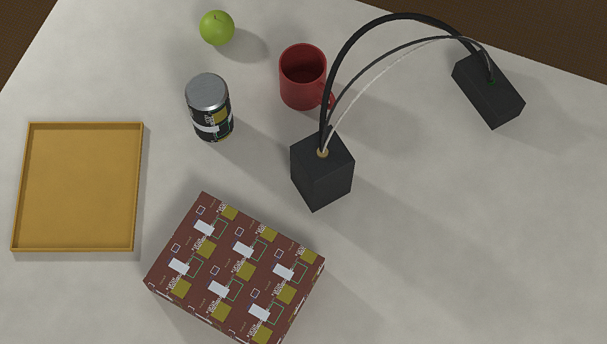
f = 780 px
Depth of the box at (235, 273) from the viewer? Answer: 1.13 m
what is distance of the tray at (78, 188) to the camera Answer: 1.24 m
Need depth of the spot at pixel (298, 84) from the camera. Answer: 1.22 m
